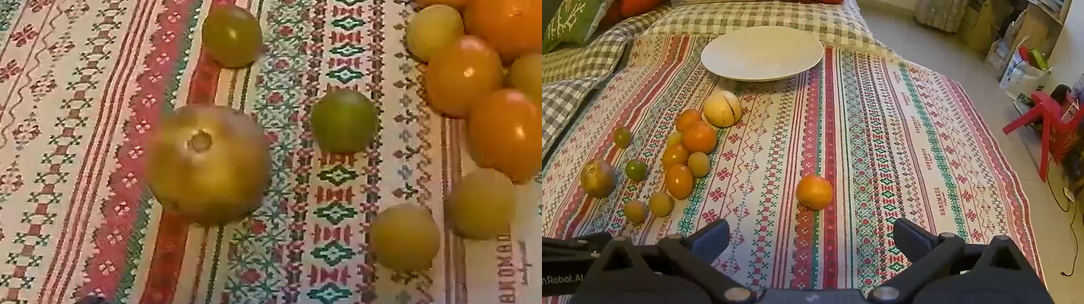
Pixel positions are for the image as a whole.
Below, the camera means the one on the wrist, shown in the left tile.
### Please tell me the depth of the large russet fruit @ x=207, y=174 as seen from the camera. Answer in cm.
22.3 centimetres

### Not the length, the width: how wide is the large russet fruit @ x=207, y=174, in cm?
4.7 centimetres

